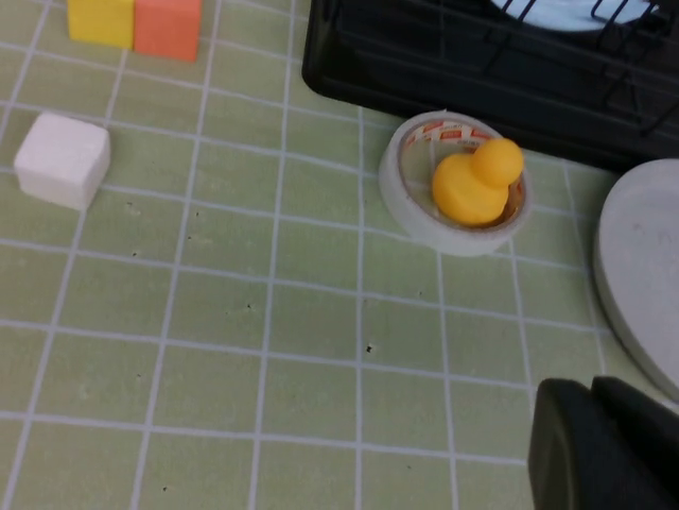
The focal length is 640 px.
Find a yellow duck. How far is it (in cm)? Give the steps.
Position in the image: (470, 185)
Endpoints: (454, 221), (494, 139)
Apparent size = √((494 - 454)² + (221 - 139)²) = 91 px
Real size ≈ 5.5 cm
Depth = focal length × real size / apparent size = 640 × 5.5 / 91 = 38.7 cm
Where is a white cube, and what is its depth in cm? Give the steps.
Position in the image: (62, 159)
Endpoints: (49, 201), (75, 120)
Apparent size = √((75 - 49)² + (201 - 120)²) = 85 px
Real size ≈ 4.4 cm
Depth = focal length × real size / apparent size = 640 × 4.4 / 85 = 33.1 cm
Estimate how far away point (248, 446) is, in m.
0.305
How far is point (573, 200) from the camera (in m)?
0.453
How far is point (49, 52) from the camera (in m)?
0.390
